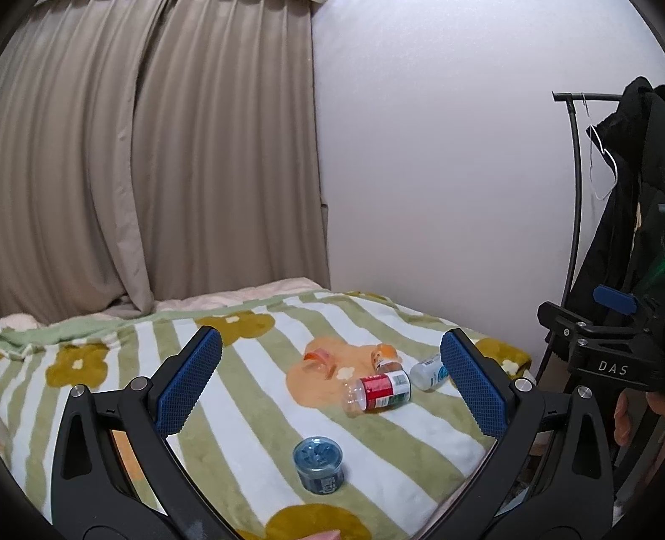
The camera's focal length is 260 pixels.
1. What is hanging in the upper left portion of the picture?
It is a set of long greyish-beige curtains.
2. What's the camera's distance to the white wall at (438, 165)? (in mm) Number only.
777
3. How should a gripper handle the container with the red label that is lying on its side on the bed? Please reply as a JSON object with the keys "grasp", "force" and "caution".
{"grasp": "close the fingers on opposite sides of its body", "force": "gentle but firm", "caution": "it may roll on the soft bedding, and neighbouring containers should not be knocked"}
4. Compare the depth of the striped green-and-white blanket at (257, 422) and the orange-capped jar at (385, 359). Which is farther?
orange-capped jar
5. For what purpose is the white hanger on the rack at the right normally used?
Hanging up clothes
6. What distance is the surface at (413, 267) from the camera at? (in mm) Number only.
940
